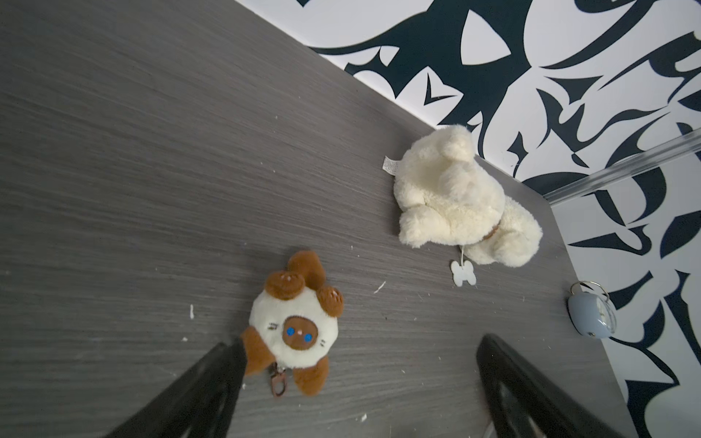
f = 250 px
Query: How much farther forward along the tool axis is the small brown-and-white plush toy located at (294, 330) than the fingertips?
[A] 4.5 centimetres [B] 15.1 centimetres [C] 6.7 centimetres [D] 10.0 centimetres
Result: C
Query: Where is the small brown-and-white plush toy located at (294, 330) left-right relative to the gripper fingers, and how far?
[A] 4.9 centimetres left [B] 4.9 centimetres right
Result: A
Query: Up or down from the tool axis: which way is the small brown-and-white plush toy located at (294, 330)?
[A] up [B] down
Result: B
